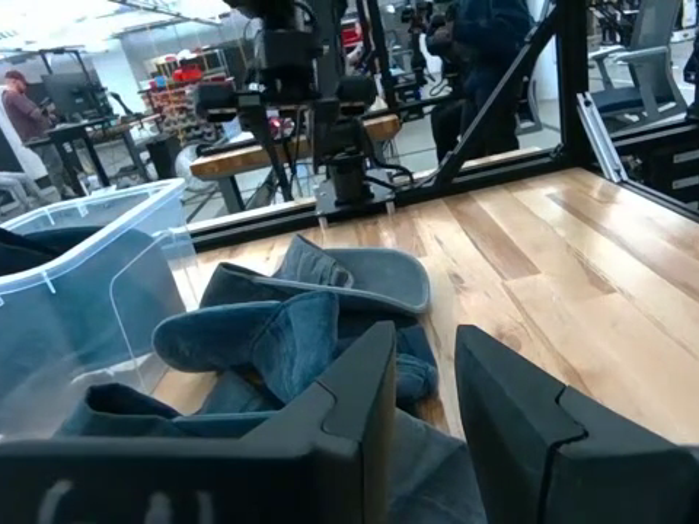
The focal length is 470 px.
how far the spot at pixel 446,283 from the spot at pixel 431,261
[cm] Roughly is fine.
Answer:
6 centimeters
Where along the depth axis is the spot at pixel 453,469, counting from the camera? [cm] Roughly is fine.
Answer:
23 centimeters
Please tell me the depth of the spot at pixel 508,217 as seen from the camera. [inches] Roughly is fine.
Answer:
24 inches
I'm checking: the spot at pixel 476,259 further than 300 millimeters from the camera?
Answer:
Yep
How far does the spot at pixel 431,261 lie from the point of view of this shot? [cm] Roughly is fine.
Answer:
54 centimeters
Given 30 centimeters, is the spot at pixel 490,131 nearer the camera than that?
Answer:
Nope
